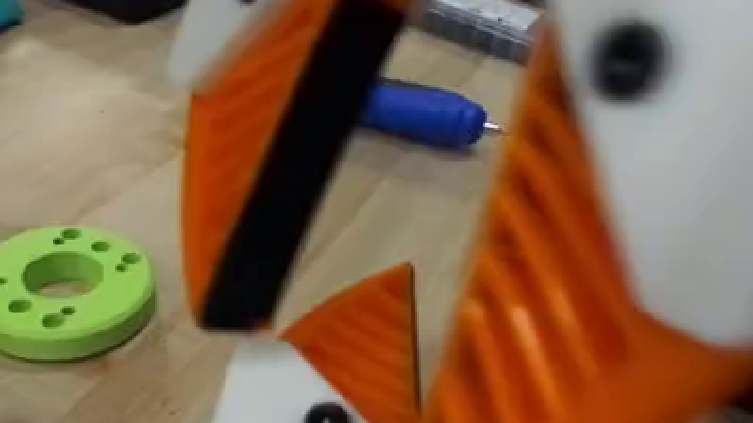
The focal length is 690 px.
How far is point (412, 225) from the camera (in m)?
0.498
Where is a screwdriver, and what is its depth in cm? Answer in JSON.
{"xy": [429, 116], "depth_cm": 57.4}
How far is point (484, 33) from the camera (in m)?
0.796
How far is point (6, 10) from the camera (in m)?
0.595
